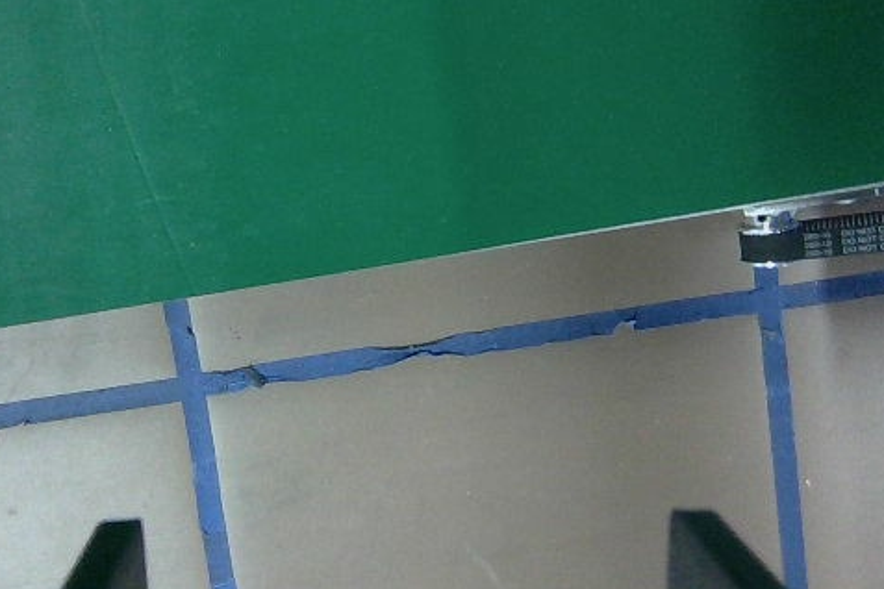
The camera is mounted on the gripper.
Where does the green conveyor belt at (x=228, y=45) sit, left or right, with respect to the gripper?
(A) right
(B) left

(B)

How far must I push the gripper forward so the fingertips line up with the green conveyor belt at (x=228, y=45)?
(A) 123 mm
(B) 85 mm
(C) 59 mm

(A)

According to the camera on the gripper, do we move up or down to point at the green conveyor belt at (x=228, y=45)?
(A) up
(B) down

(A)

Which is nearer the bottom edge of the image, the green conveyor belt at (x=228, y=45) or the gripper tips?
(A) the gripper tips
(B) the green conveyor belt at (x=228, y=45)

(A)

